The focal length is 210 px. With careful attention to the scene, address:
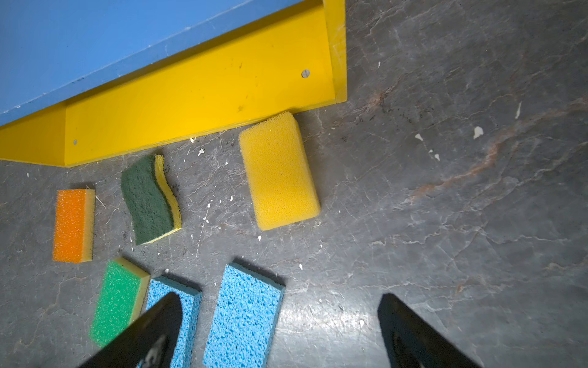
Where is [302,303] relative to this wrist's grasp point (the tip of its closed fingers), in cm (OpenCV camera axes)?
(2.1, 7.6, 14.0)

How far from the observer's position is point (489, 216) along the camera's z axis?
0.186m

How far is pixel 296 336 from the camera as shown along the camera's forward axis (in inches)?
9.22

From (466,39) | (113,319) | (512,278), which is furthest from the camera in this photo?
(113,319)

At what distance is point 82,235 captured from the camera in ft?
1.117

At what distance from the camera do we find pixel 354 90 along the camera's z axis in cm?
23.2

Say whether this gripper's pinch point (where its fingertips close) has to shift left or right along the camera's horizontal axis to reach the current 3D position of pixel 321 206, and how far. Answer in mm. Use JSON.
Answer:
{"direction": "right", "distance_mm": 42}

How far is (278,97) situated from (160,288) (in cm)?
28.2

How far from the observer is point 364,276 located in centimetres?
21.6

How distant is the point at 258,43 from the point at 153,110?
0.605 ft

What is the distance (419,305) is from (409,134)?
0.158 meters

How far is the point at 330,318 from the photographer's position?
22.4 centimetres

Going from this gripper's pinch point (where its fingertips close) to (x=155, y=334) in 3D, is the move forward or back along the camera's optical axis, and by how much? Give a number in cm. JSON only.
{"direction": "back", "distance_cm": 2.0}

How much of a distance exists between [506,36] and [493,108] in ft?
0.209

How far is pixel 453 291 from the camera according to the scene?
7.53 inches

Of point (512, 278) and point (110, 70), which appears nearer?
point (110, 70)

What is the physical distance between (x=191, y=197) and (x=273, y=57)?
0.679 feet

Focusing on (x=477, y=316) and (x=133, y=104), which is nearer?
(x=477, y=316)

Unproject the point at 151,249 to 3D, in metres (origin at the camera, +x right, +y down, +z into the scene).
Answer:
(-0.199, 0.092, 0.312)

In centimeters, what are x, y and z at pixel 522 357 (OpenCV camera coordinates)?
(20.2, 13.6, 17.4)

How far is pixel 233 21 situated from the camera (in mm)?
123

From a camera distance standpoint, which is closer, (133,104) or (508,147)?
(508,147)

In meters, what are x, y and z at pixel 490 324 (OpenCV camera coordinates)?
(0.184, 0.115, 0.181)

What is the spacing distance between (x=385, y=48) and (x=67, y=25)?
0.963 feet

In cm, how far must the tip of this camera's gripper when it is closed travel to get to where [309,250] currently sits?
14.6

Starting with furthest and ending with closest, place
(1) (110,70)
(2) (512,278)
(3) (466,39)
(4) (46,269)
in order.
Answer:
(4) (46,269) → (3) (466,39) → (2) (512,278) → (1) (110,70)

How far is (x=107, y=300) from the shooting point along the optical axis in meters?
0.307
